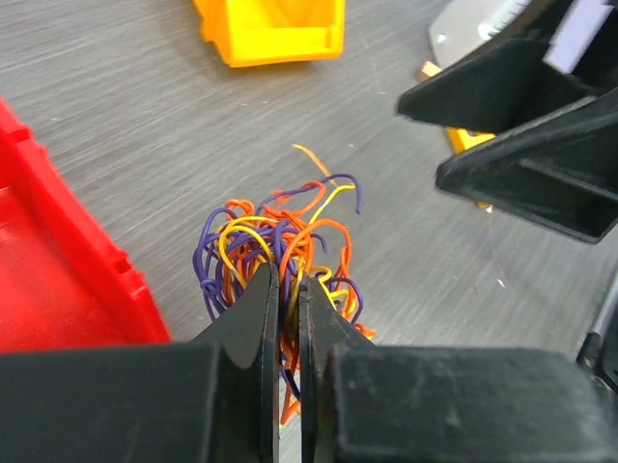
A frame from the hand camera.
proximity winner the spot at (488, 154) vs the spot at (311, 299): The spot at (311, 299)
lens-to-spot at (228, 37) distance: 348 millimeters
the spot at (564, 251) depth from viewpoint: 456 millimeters
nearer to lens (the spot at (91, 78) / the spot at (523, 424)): The spot at (523, 424)
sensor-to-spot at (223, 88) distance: 378 millimeters
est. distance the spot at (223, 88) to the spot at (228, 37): 46 millimeters
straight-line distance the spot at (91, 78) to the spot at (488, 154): 308 millimeters
